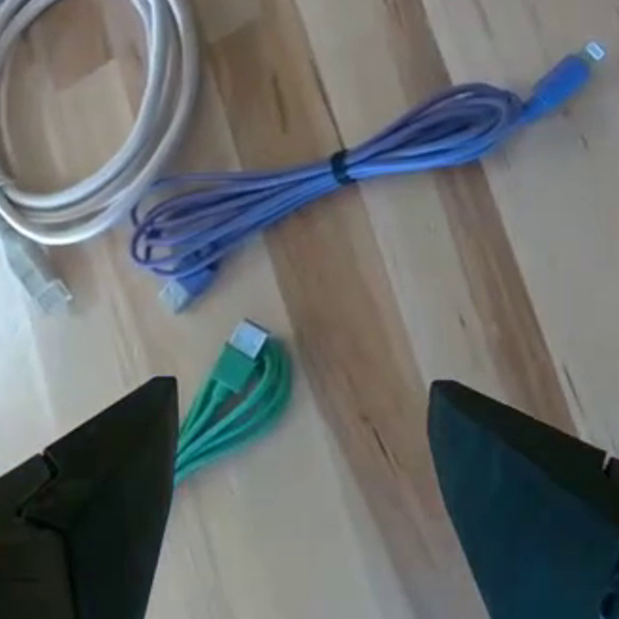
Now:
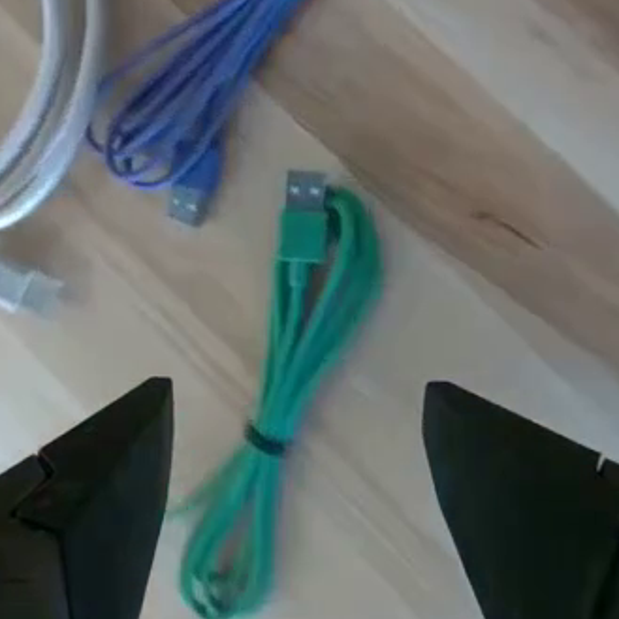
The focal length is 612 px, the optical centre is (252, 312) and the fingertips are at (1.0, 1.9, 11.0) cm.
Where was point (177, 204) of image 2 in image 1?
[171, 292]
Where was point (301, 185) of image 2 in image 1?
[249, 333]
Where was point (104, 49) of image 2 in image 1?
[171, 160]
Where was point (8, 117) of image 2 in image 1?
[90, 166]
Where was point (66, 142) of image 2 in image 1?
[122, 204]
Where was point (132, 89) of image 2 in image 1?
[178, 197]
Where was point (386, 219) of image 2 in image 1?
[301, 381]
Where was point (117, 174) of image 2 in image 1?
[136, 258]
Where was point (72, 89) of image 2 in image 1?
[141, 169]
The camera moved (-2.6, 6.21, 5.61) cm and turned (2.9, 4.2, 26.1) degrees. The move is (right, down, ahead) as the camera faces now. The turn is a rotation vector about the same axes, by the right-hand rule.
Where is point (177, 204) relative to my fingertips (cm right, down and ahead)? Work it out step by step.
Same point in image 1: (171, 292)
Lens distortion: small
Without the rotation = (171, 292) rotated by (-2.9, -4.2, -26.1) degrees = (133, 370)
Disparity in y = 370 − 204 = 166 px
Pixels from centre = 370 − 312 = 58 px
Depth = (focal length × move down − pixels from centre × move ahead) / disparity = (612 × 6.21 − 58 × 5.61) / 166 = (3800.52 − 325.38) / 166 = 3475.14 / 166 = 20.9 cm
Right of the camera = (x − centre x) × depth / focal length = (177 − 252) × 20.9 / 612 = -2.6 cm
Down from the camera = (y − centre y) × depth / focal length = (204 − 312) × 20.9 / 612 = -3.7 cm
From the fingertips = (right, down, depth) − fingertips = (-2.6, -3.7, 20.9) − (1.0, 1.9, 11.0) = (-3.6, -5.6, 9.9) cm
Between the fingers? no
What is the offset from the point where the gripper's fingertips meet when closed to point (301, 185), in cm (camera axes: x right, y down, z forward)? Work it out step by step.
Same point in image 1: (249, 333)
Lens distortion: small
Without the rotation = (249, 333) rotated by (-2.9, -4.2, -26.1) degrees = (222, 372)
Disparity in y = 372 − 185 = 187 px
Pixels from centre = 372 − 312 = 60 px
Depth = (focal length × move down − pixels from centre × move ahead) / disparity = (612 × 6.21 − 60 × 5.61) / 187 = (3800.52 − 336.6) / 187 = 3463.92 / 187 = 18.5 cm
Right of the camera = (x − centre x) × depth / focal length = (301 − 252) × 18.5 / 612 = 1.5 cm
Down from the camera = (y − centre y) × depth / focal length = (185 − 312) × 18.5 / 612 = -3.8 cm
From the fingertips = (right, down, depth) − fingertips = (1.5, -3.8, 18.5) − (1.0, 1.9, 11.0) = (0.5, -5.7, 7.5) cm
Between the fingers? no
